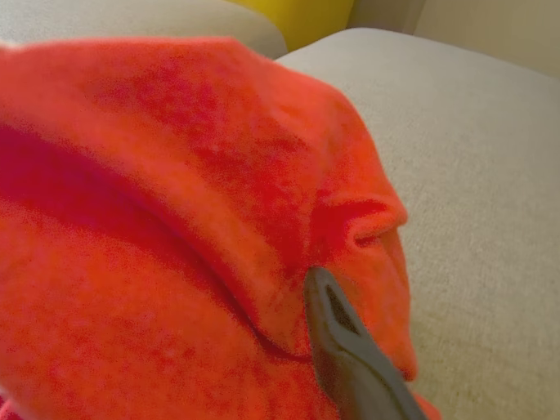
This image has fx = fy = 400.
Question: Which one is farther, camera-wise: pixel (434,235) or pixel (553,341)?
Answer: Pixel (434,235)

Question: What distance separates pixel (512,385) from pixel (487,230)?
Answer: 10.6 centimetres

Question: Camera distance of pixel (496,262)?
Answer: 23.1 centimetres

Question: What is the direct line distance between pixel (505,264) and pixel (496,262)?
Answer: 0.5 centimetres

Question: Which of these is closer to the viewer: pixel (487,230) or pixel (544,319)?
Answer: Pixel (544,319)

